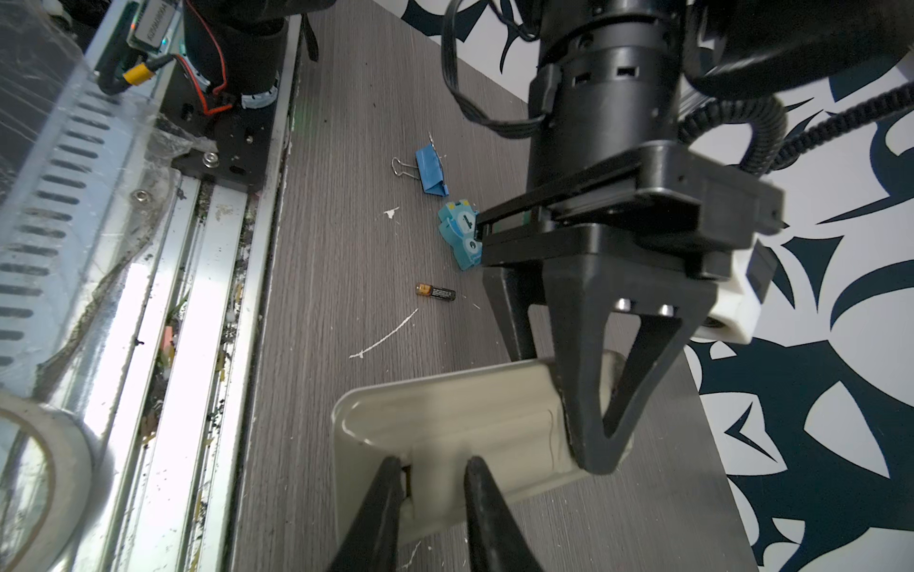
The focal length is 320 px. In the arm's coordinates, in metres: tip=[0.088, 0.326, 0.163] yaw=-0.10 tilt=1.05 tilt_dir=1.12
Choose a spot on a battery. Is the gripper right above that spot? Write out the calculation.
Battery: at (423, 289)
Where the gripper would land: (423, 472)
Offset right in the picture ≈ 0.079 m
Offset up in the picture ≈ 0.146 m
Picture right, in the arm's axes = (cos(yaw), sin(yaw)) = (cos(-0.10), sin(-0.10)) = (0.995, -0.100)
Picture up, in the arm's axes = (-sin(yaw), cos(yaw)) = (0.100, 0.995)
Move = offset right * picture right + offset up * picture up = 0.079 * (0.995, -0.100) + 0.146 * (0.100, 0.995) = (0.093, 0.137) m
New position = tip + move = (0.088, 0.326) + (0.093, 0.137) = (0.181, 0.463) m
Distance to move = sqrt(0.093^2 + 0.137^2) = 0.166 m
Lined up (within 0.02 m)? 0.166 >= 0.02, so no
